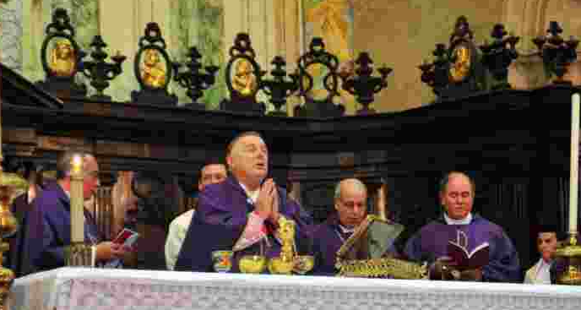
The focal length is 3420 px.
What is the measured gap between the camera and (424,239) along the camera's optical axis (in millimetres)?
19012

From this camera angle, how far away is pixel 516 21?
93.3 ft

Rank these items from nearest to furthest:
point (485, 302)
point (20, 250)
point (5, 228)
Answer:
point (5, 228), point (485, 302), point (20, 250)

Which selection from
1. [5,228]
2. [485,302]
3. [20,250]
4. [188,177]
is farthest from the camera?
[188,177]

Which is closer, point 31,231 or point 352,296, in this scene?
point 352,296

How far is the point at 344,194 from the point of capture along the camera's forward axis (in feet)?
59.5

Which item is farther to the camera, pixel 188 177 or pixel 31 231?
pixel 188 177

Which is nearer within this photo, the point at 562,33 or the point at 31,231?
the point at 31,231

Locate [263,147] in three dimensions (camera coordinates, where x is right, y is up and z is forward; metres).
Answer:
(-0.13, 0.04, 16.49)

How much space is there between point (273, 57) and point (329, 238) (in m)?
11.8

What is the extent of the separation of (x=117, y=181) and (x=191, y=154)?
86 cm

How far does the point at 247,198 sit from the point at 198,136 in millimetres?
8320

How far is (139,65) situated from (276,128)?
1.15 m

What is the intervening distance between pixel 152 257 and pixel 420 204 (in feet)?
7.84

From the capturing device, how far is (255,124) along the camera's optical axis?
2524 centimetres

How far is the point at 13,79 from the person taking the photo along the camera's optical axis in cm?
2185

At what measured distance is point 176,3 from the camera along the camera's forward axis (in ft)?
96.4

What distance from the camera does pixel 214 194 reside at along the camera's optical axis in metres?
16.4

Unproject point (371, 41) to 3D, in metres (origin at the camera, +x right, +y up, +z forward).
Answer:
(0.71, 0.99, 30.05)

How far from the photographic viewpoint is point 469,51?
83.8ft

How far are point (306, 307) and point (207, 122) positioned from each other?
35.2 ft

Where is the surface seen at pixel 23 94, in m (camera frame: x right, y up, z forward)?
(-1.72, 0.39, 22.02)

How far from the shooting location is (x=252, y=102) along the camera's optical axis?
25628 millimetres
